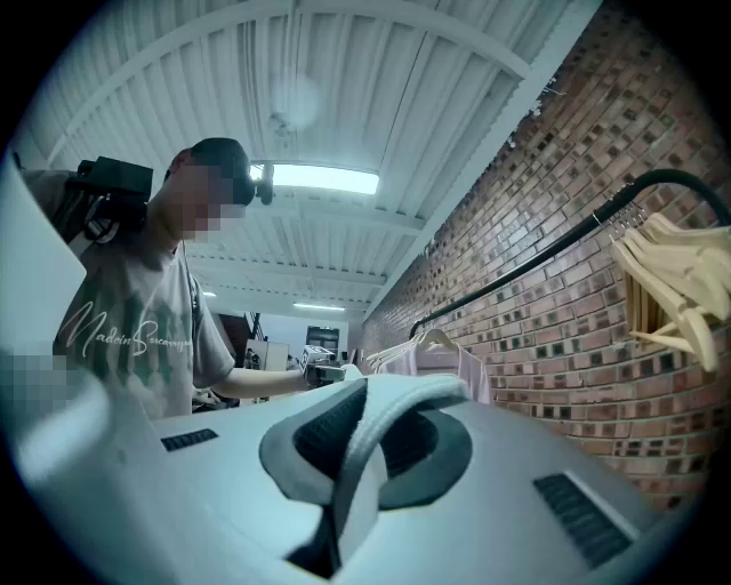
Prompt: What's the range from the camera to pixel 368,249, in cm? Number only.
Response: 253.1

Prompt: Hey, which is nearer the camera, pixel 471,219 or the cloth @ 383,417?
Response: cloth @ 383,417

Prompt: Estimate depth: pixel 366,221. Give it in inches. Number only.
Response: 68.8

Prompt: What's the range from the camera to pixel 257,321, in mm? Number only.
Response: 6322

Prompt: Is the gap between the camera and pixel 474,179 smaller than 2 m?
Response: Yes.

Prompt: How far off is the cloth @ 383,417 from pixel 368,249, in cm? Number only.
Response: 256.5

